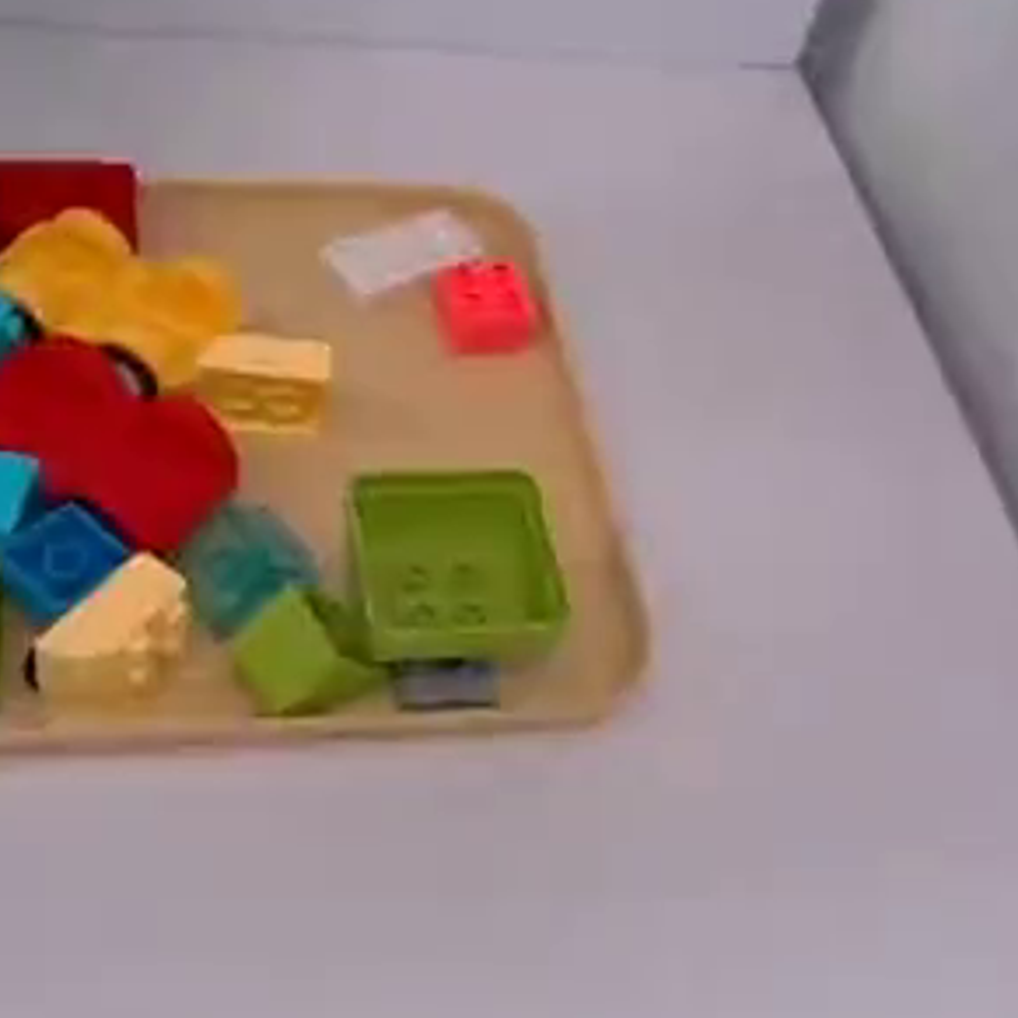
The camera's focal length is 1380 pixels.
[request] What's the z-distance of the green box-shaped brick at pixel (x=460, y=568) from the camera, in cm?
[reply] 44.2 cm
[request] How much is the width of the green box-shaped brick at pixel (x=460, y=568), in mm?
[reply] 67 mm
